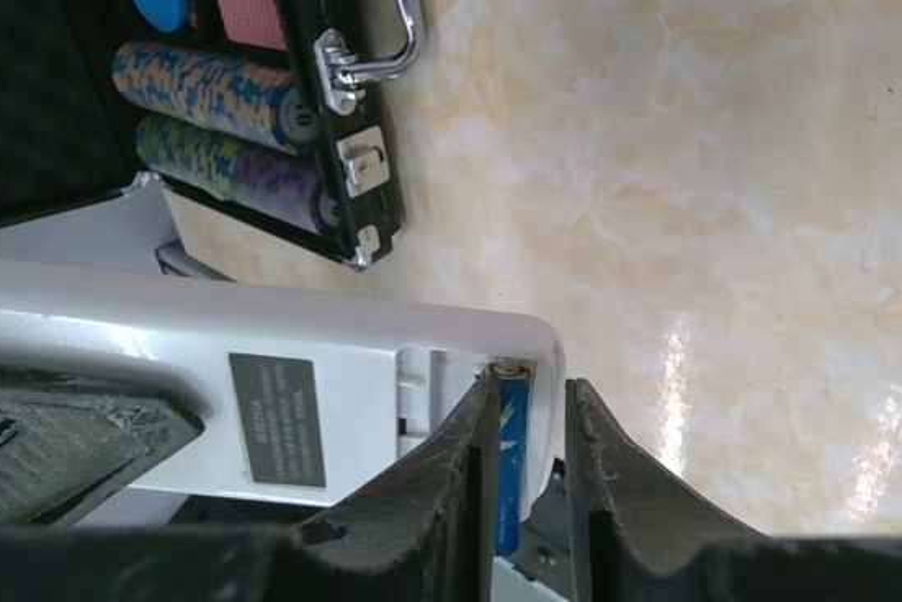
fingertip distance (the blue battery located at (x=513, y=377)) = 0.6 cm.
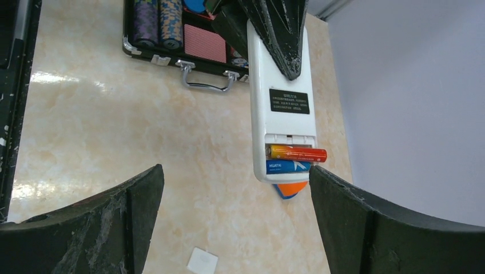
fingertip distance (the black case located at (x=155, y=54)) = 33.3 cm.
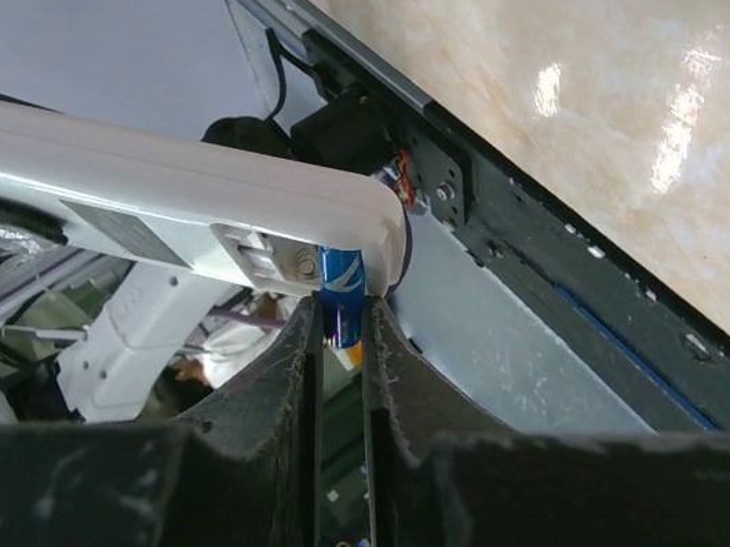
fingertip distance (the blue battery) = 3.1 cm.
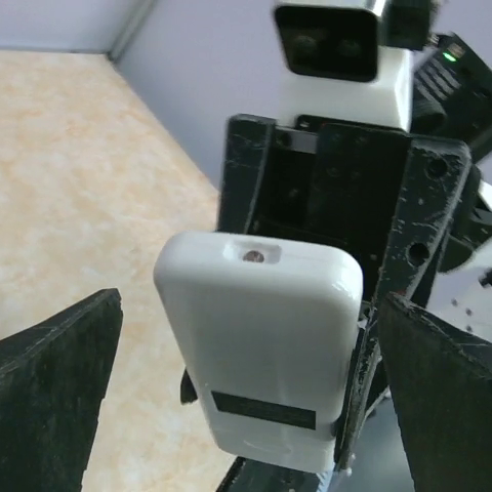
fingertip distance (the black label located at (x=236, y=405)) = 4.0 cm.
